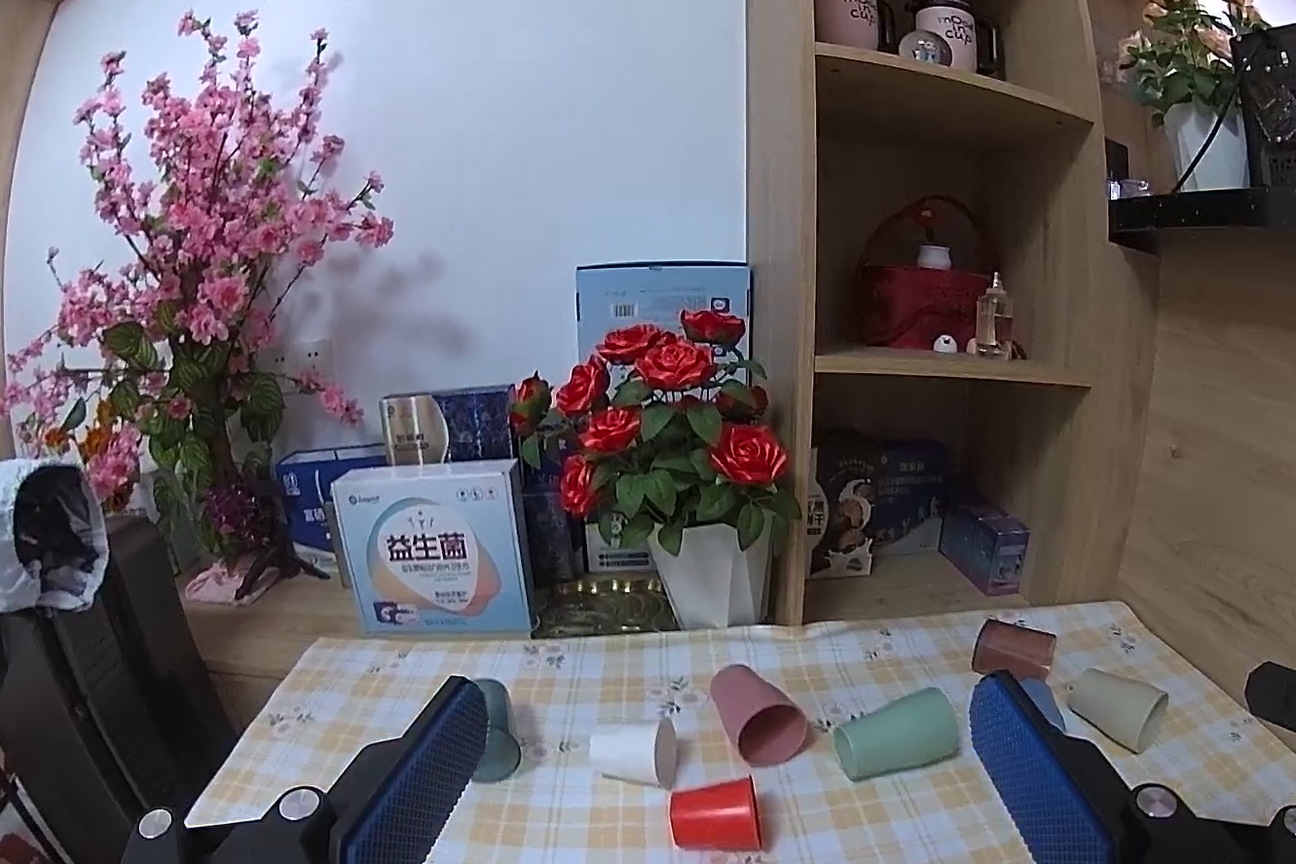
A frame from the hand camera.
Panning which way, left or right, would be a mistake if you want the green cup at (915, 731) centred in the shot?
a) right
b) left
b
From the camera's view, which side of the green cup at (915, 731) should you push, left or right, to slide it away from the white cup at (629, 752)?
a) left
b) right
a
